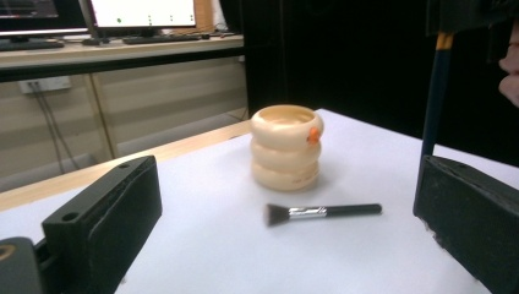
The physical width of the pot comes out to 0.096 m.
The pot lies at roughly 0.337 m from the camera.
